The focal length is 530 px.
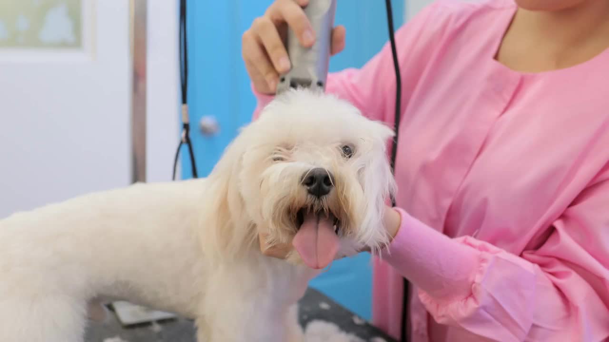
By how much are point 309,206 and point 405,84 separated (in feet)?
1.68

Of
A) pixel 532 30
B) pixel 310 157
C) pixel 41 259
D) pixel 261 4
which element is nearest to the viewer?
pixel 310 157

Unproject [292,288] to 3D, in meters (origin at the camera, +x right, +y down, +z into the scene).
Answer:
(-0.02, 0.18, 0.79)

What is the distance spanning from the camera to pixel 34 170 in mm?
1739

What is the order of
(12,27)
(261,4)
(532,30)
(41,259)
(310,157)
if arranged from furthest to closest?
(261,4) > (12,27) > (532,30) > (41,259) > (310,157)

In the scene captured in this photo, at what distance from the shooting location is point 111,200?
2.59 feet

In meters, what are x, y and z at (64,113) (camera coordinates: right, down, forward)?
(-0.79, -0.19, 1.75)

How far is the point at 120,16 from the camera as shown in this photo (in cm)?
177

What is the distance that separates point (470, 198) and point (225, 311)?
43cm

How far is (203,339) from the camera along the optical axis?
2.66ft

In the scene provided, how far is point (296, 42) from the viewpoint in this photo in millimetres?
665

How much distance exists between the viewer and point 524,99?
2.82 feet

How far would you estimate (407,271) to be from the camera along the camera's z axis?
752 mm

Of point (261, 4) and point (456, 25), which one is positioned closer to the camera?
point (456, 25)

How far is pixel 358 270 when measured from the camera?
243 centimetres

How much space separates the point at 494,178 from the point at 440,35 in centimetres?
31

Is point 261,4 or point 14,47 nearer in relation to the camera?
point 14,47

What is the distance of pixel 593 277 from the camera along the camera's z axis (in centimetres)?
76

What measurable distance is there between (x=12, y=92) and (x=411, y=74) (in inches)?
51.4

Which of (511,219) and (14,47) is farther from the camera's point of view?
(14,47)

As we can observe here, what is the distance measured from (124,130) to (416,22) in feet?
3.86

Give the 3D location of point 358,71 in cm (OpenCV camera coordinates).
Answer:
(11, -21, 111)

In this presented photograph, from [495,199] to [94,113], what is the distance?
4.65 ft
